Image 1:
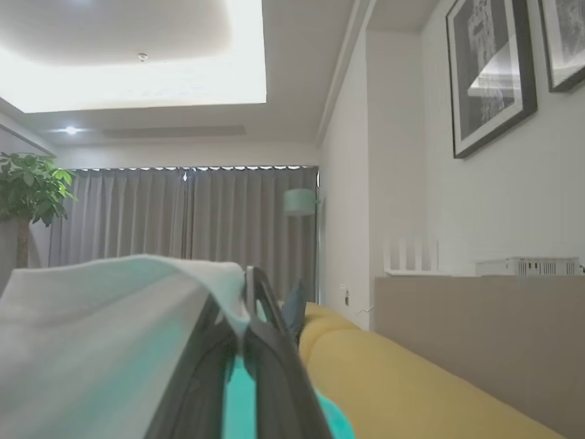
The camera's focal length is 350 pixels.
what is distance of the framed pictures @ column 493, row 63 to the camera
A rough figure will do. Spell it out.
One hundred twenty-six centimetres.
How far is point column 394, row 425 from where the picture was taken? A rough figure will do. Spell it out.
Fifty-three centimetres.
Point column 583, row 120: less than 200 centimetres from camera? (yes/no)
Yes.
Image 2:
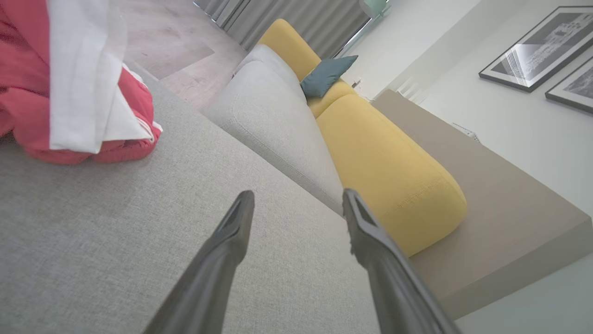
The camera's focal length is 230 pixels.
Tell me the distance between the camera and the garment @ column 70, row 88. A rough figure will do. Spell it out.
Fifteen centimetres.
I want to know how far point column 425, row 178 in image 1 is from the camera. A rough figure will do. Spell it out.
One hundred eighty-two centimetres.
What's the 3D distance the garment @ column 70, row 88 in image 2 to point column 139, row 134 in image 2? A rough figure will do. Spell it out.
Five centimetres.
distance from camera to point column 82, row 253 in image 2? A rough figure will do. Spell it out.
Sixteen centimetres.
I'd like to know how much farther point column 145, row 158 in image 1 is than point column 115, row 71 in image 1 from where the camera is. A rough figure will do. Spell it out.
One hundred ten centimetres.
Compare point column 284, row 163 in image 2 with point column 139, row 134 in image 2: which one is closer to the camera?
Point column 139, row 134 in image 2.
